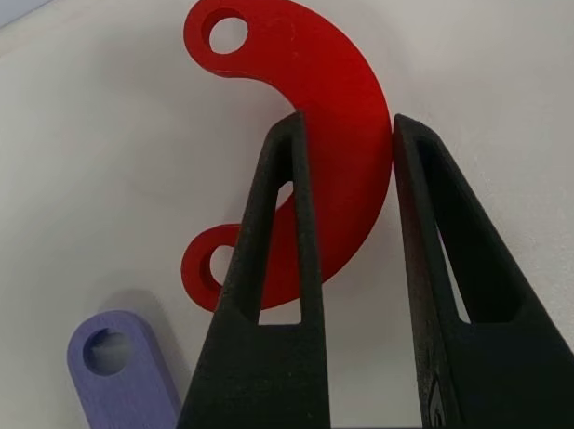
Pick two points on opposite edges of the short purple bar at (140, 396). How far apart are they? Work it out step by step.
Actual size ≈ 2.0 cm
Edges: (84, 416), (175, 384)
Size in the image = sqrt((175 - 84)^2 + (416 - 384)^2) = 96 px
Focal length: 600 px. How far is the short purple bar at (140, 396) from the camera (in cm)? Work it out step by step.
Depth = focal length * actual size / size in the image = 600 * 2.0 / 96 = 12.5 cm
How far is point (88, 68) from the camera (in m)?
0.153
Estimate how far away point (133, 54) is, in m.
0.154
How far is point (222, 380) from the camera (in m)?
0.073
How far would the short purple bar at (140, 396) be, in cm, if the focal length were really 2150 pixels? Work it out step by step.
Depth = focal length * actual size / size in the image = 2150 * 2.0 / 96 = 44.8 cm
